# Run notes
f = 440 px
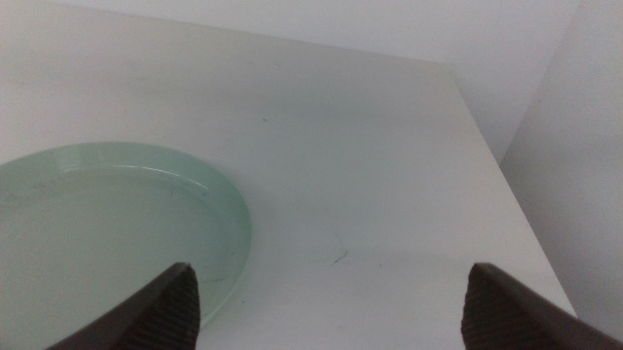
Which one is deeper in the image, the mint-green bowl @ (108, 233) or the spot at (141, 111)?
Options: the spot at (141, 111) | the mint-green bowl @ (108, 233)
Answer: the spot at (141, 111)
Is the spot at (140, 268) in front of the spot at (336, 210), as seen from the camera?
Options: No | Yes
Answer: Yes
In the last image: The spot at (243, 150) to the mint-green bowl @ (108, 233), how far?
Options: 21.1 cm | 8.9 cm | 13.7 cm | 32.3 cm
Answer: 13.7 cm
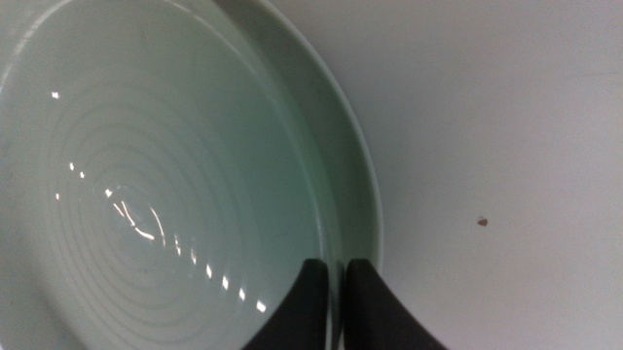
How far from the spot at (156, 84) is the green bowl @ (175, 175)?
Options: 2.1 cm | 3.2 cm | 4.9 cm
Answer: 3.2 cm
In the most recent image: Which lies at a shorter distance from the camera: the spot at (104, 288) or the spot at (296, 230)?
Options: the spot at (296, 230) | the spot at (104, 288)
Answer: the spot at (296, 230)
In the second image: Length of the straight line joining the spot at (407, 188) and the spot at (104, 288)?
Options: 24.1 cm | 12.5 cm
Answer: 12.5 cm
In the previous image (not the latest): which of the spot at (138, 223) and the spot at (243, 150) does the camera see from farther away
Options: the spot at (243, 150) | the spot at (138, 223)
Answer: the spot at (243, 150)
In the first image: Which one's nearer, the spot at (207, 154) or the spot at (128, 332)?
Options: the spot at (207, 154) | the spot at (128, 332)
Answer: the spot at (128, 332)
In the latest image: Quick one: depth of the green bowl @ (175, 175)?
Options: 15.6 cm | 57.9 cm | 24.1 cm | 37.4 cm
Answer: 15.6 cm
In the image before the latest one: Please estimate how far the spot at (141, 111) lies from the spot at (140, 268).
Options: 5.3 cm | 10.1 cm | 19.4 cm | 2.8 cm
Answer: 19.4 cm
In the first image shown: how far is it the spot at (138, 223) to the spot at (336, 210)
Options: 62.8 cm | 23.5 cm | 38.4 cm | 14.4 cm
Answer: 14.4 cm
